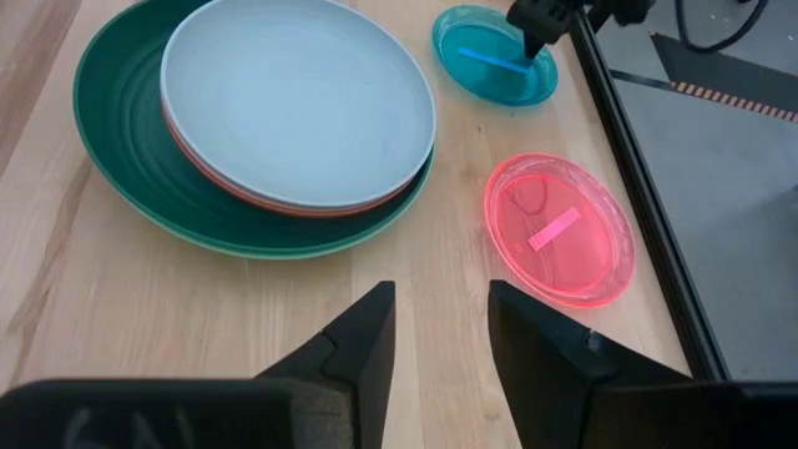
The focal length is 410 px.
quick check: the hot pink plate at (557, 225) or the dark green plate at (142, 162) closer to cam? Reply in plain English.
Should be the dark green plate.
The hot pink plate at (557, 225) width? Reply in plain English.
15.3 cm
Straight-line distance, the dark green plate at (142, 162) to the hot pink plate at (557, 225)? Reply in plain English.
approx 33.5 cm
